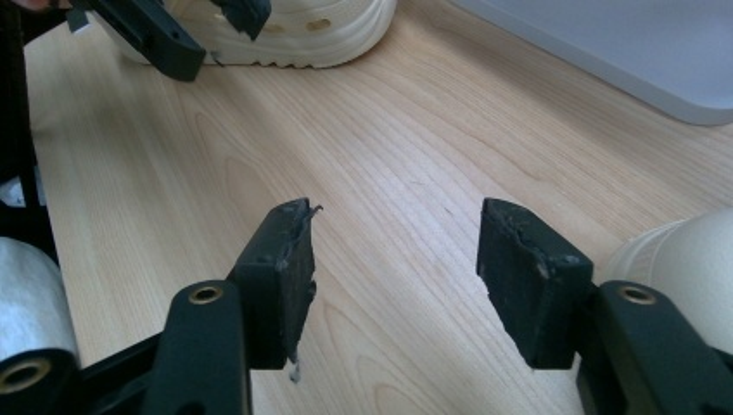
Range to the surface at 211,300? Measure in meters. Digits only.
0.068

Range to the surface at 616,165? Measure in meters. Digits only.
0.192

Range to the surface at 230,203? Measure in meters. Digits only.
0.235

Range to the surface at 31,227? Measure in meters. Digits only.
0.274

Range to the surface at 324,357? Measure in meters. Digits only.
0.178

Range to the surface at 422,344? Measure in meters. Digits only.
0.171

